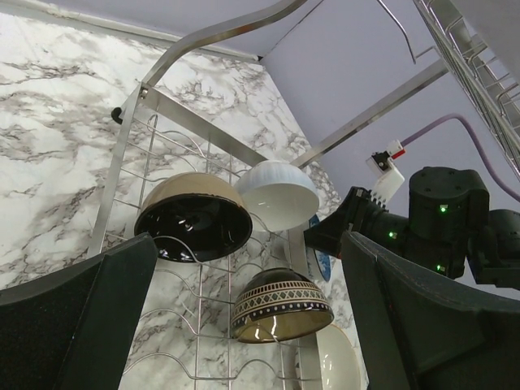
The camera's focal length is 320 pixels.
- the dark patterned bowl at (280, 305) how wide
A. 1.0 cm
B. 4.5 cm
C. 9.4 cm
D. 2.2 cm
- C
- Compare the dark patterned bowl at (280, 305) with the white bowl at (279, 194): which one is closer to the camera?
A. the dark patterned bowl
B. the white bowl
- A
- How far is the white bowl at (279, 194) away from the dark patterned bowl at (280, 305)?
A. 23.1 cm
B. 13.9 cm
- B
